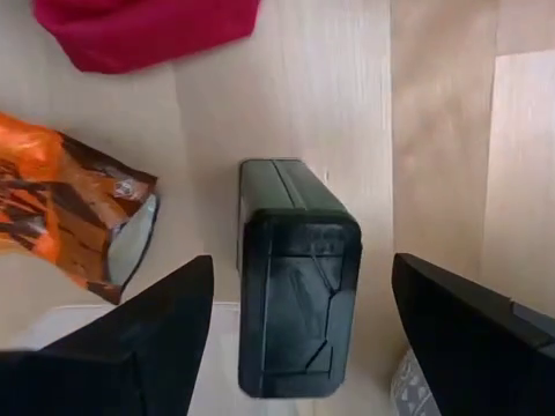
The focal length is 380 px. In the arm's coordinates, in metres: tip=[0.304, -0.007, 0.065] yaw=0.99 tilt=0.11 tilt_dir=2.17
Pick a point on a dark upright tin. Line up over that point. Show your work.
Dark upright tin: pixel (291, 272)
Where the gripper would land: (302, 269)
Gap right in the image ≈ -0.005 m
Gap up in the image ≈ 0.005 m
Image right, in the arm's axes = (cos(yaw), sin(yaw)) = (cos(0.99), sin(0.99)) = (0.549, 0.836)
Image up, in the arm's axes = (-sin(yaw), cos(yaw)) = (-0.836, 0.549)
Move = gap right × image right + gap up × image up = -0.005 × (0.549, 0.836) + 0.005 × (-0.836, 0.549) = (-0.007, -0.001) m
New position = tip + move = (0.304, -0.007) + (-0.007, -0.001) = (0.297, -0.008) m
Distance to move = √((-0.007)² + (-0.001)²) = 0.007 m
Lined up already (within 0.02 m)? 0.007 < 0.02, so yes
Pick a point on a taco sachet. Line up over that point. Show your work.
Taco sachet: pixel (8, 191)
Where the gripper would land: (302, 269)
Gap right in the image ≈ -0.113 m
Gap up in the image ≈ 0.015 m
Image right, in the arm's axes = (cos(yaw), sin(yaw)) = (cos(0.99), sin(0.99)) = (0.549, 0.836)
Image up, in the arm's axes = (-sin(yaw), cos(yaw)) = (-0.836, 0.549)
Move = gap right × image right + gap up × image up = -0.113 × (0.549, 0.836) + 0.015 × (-0.836, 0.549) = (-0.075, -0.086) m
New position = tip + move = (0.304, -0.007) + (-0.075, -0.086) = (0.229, -0.093) m
Distance to move = √((-0.075)² + (-0.086)²) = 0.114 m
Lined up already (within 0.02 m)? 0.114 ≥ 0.02, so no
